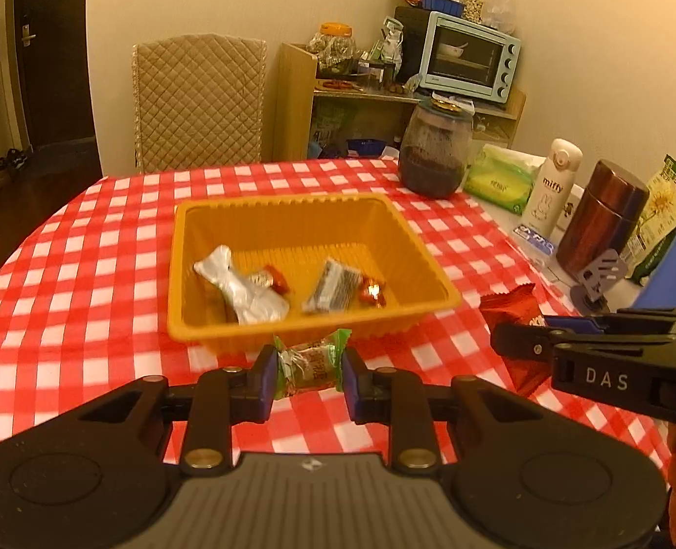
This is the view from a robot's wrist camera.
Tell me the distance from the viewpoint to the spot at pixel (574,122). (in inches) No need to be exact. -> About 40in
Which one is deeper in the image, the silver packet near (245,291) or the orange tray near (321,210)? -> The orange tray
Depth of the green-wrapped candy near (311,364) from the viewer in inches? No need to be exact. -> About 6in
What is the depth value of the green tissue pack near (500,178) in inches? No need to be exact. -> About 26in
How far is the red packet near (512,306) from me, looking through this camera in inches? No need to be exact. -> About 8in
